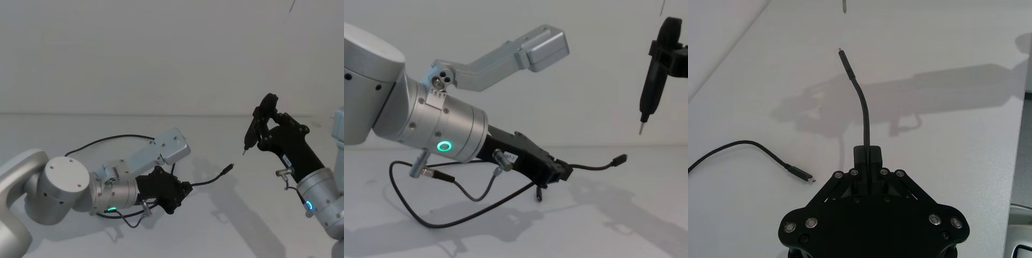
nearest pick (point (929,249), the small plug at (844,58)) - Point (929,249).
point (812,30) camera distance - 16.5 inches.
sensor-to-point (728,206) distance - 9.7 inches.
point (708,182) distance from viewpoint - 10.7 inches.
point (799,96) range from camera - 12.3 inches.
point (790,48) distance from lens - 15.6 inches.
